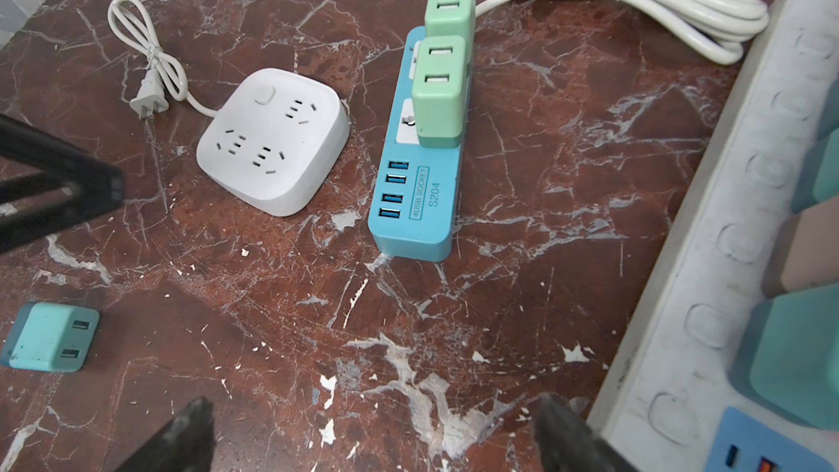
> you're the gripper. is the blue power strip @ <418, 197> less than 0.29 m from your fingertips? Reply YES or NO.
YES.
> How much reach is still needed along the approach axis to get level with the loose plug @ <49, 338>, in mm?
113 mm.
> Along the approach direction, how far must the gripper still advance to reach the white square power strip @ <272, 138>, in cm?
18.9 cm.
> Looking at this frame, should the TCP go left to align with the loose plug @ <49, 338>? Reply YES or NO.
YES.
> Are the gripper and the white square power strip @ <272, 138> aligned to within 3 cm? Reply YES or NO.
NO.
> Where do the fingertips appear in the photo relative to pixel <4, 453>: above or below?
Above.
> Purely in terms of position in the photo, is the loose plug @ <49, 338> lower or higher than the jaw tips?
Higher.
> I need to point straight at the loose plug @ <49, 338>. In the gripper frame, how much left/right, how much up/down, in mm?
Left by 213 mm, down by 85 mm.
